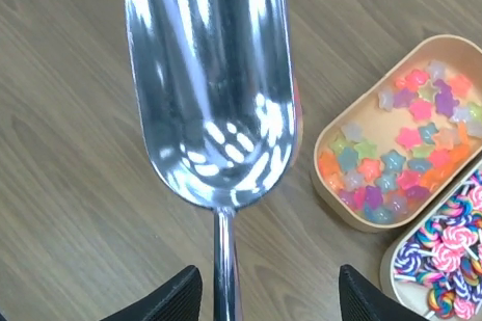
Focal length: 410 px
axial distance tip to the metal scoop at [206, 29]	53 mm
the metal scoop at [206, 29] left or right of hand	Left
